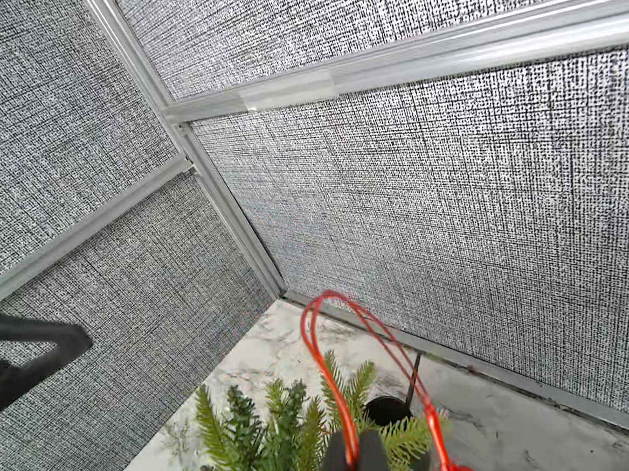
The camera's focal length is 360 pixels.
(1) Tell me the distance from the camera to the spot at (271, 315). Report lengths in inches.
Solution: 36.2 inches
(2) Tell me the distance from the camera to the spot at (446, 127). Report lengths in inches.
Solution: 14.8 inches
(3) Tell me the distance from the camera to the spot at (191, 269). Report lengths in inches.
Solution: 34.1 inches
